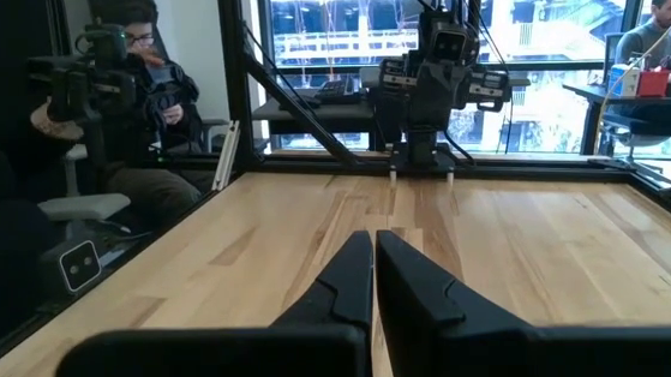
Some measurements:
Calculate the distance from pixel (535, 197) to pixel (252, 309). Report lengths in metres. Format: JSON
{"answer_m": 0.499}

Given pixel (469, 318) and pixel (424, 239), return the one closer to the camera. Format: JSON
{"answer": "pixel (469, 318)"}

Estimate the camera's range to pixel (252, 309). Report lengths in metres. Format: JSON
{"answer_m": 0.398}

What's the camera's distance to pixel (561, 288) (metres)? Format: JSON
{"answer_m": 0.409}

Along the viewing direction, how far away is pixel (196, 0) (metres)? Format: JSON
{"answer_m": 2.094}

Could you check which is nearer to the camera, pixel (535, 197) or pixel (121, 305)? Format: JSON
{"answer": "pixel (121, 305)"}

